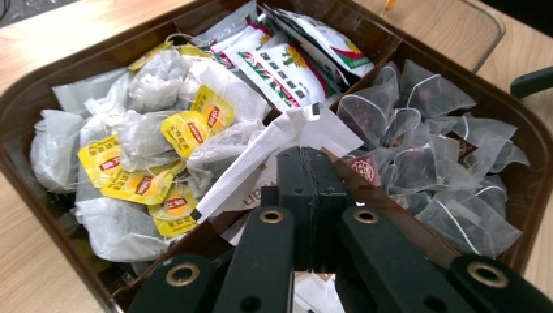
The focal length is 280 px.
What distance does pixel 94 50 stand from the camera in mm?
171

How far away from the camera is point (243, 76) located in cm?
19.2

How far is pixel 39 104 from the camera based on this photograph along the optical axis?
159mm

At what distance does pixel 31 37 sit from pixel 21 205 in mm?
170

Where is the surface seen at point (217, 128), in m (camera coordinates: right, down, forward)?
(-0.036, -0.017, 0.176)

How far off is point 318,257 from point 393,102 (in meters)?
0.153

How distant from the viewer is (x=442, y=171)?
0.561 ft

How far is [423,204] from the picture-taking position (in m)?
0.174

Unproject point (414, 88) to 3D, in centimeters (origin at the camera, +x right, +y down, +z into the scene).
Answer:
(10.1, -5.0, 20.5)

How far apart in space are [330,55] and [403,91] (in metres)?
0.066

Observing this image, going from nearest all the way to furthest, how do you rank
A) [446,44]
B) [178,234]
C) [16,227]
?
[178,234] < [16,227] < [446,44]

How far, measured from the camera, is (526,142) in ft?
0.602

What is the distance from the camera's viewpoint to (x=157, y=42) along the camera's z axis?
19.7 centimetres

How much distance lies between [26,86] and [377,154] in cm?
20.6

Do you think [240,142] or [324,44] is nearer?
[240,142]

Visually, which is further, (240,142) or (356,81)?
(356,81)

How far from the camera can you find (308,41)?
0.204m
